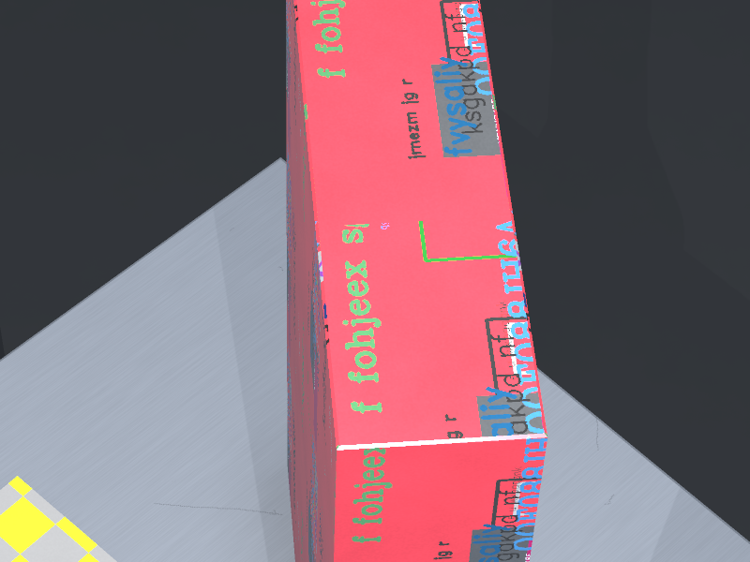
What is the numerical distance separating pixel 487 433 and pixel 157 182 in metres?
1.550

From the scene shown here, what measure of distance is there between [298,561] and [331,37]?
274 mm

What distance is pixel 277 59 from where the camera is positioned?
2255 millimetres

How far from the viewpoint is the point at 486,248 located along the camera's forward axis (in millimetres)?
673

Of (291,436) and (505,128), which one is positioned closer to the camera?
(291,436)

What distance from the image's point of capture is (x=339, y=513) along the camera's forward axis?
0.658 metres

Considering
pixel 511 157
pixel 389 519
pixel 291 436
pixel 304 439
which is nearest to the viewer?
pixel 389 519

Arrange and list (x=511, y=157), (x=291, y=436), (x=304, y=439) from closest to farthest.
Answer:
1. (x=304, y=439)
2. (x=291, y=436)
3. (x=511, y=157)

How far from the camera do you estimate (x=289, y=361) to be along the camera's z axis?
91.2 centimetres

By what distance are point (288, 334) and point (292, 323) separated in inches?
1.55

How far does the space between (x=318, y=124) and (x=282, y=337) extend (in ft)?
1.108

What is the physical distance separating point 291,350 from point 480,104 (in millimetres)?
209

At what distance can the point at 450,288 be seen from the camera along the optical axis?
664 millimetres

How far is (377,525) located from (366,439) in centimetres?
3.9

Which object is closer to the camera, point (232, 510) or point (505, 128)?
point (232, 510)

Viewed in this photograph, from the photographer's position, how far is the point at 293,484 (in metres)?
0.933

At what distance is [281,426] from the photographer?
3.286 ft

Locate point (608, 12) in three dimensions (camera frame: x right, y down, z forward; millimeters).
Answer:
(214, -246, 2300)

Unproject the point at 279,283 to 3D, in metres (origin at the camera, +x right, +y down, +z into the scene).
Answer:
(-0.040, 0.001, 1.044)

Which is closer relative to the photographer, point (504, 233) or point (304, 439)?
point (504, 233)

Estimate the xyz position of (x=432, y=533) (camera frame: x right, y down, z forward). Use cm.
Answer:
(1.5, 6.8, 67.1)

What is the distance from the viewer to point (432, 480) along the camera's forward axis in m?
0.649

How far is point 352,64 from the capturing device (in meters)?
0.711
